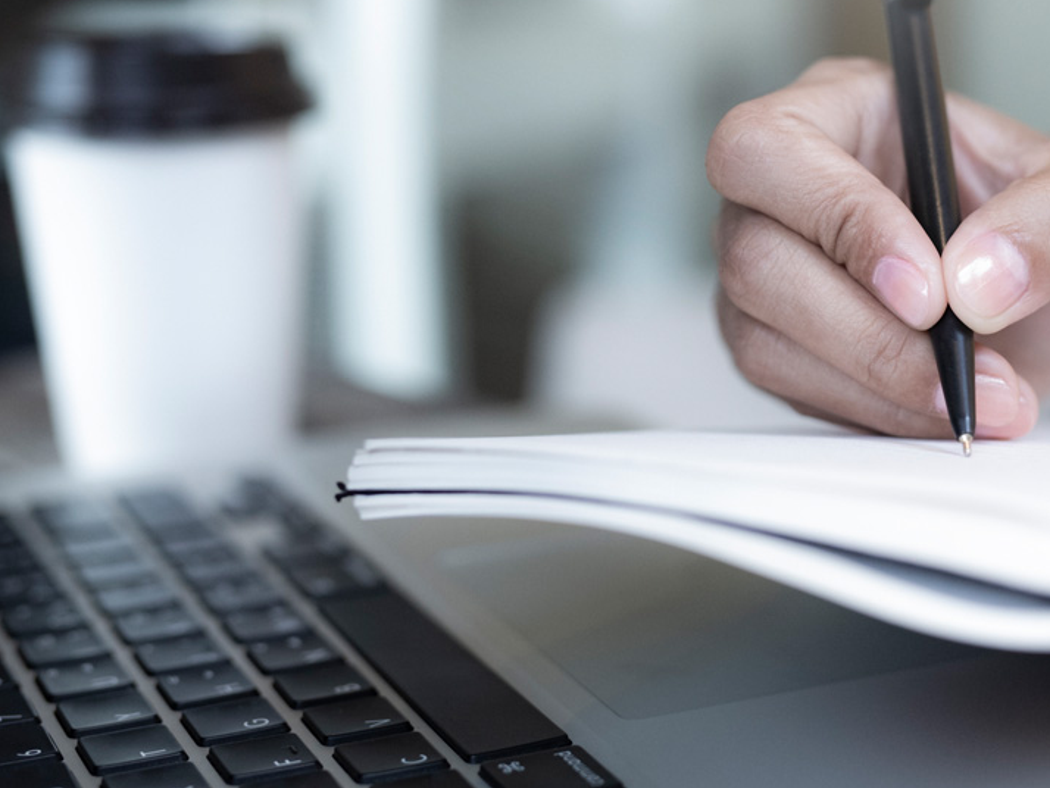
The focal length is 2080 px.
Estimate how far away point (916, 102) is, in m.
0.474
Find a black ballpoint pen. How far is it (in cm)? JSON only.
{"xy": [919, 99], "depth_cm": 47.3}
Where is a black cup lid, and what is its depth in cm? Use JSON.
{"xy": [150, 83], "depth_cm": 59.1}
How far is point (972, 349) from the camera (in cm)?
43.9
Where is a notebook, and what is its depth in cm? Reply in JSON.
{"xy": [943, 519], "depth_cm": 34.6}
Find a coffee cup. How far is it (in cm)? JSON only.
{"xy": [161, 243], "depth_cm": 60.6}
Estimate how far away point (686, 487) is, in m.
0.378
